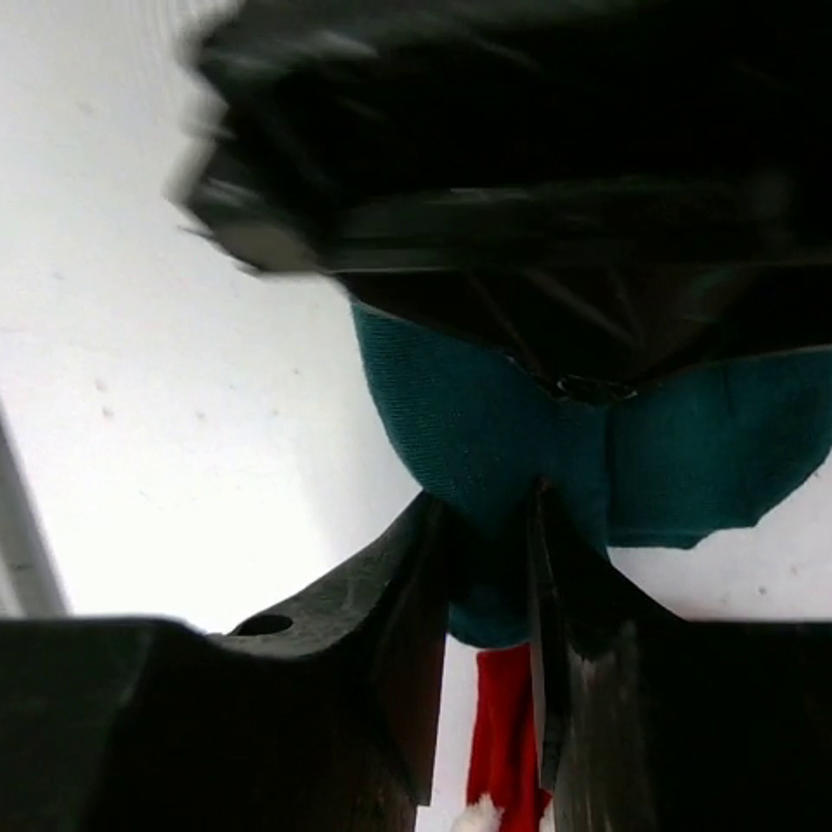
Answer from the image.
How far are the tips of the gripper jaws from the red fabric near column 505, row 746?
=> 7.5 cm.
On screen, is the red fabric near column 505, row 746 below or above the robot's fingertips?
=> Below.
